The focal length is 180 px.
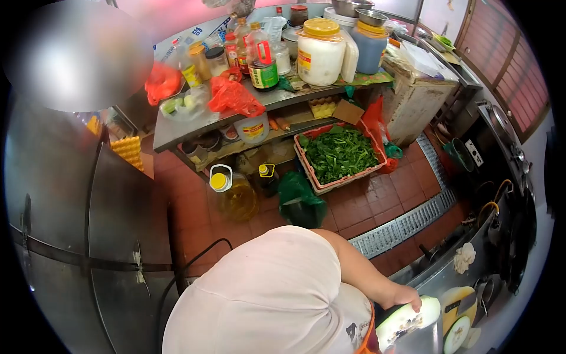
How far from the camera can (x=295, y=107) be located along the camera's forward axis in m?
1.031

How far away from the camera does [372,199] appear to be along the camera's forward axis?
1.303 m

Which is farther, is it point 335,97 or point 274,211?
point 274,211

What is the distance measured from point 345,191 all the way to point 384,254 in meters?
0.591

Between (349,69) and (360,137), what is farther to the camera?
(360,137)

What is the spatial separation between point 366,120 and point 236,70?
0.812 metres

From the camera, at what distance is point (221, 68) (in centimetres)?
76.7

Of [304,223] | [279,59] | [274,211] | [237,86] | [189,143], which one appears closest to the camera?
[237,86]

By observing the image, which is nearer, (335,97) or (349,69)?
(349,69)

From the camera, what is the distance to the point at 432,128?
4.704 ft

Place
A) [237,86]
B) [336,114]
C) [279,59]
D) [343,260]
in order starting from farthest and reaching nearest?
[336,114] > [279,59] > [237,86] > [343,260]

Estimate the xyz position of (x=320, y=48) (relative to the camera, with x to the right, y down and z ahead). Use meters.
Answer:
(0.136, -0.435, 0.526)

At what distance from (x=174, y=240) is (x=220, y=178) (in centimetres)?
66.0

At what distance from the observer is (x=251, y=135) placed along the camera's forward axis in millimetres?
913

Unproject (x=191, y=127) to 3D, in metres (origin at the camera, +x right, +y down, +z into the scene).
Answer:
(-0.383, -0.187, 0.686)

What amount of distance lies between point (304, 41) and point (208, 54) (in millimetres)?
481

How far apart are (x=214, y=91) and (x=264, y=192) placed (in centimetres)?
78.2

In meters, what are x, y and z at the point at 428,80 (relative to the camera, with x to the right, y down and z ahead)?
(0.807, -0.502, 0.658)

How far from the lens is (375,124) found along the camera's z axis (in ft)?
3.174

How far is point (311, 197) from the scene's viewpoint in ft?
3.482

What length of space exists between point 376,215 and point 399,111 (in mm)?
774

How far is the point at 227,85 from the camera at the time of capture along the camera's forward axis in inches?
23.00

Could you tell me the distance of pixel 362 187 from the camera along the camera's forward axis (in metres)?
1.346
